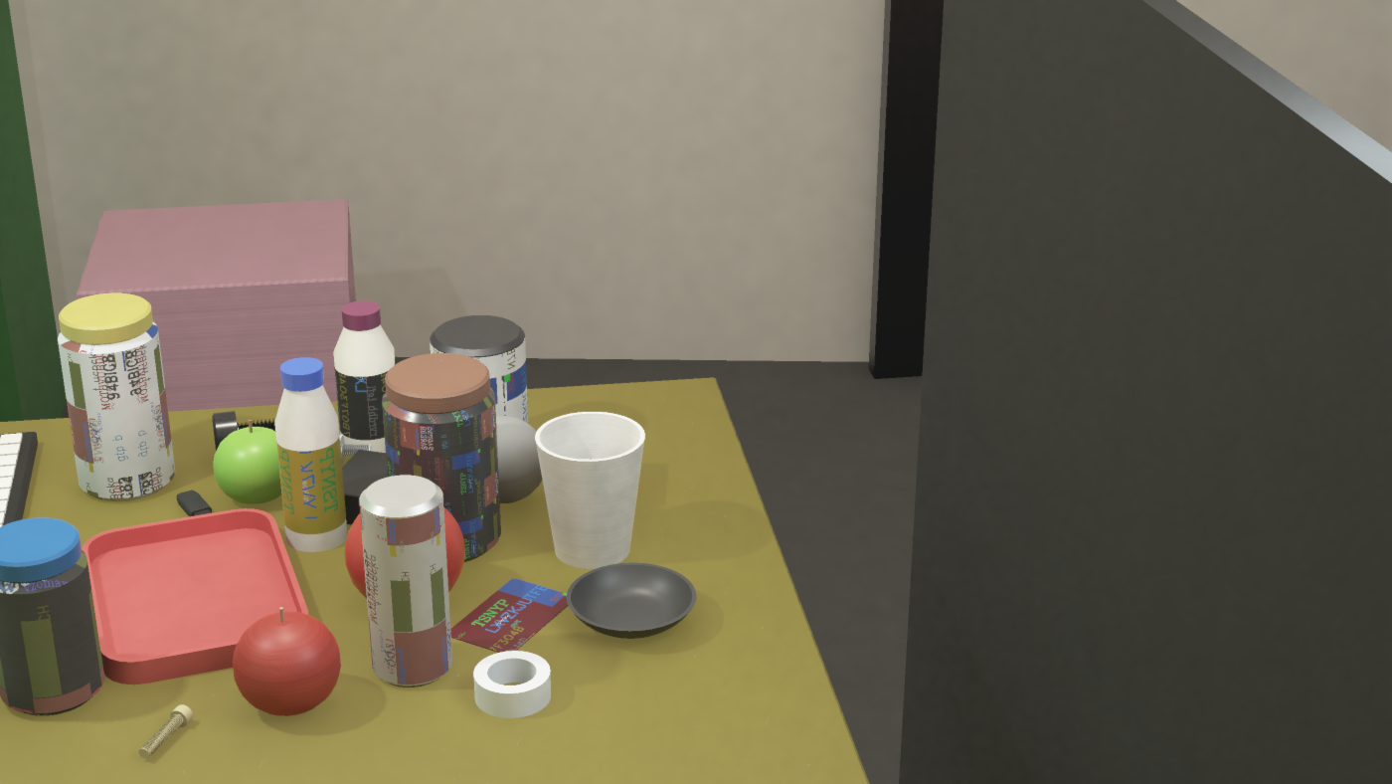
**Question:** Could you estimate how far the jar near <47, 619> is from the camera in cm?
**Answer:** 126cm

**Question:** What's the camera depth reading for the point at <421, 583> in cm?
**Answer:** 129cm

**Question:** Who's farther from the camera here, the point at <770, 461> or the point at <630, 430>?
**Answer:** The point at <770, 461>

**Question:** Between the bowl near <631, 599> and the plug near <193, 503>, what's the distance in cm?
**Answer:** 36cm

**Question:** Compute the depth of the bowl near <631, 599> in camera coordinates. Measure in cm.
**Answer:** 142cm

**Question:** Let me know how far beyond the cup near <591, 487> the point at <538, 187> sits along the viewing direction. Measure in cm.
**Answer:** 243cm

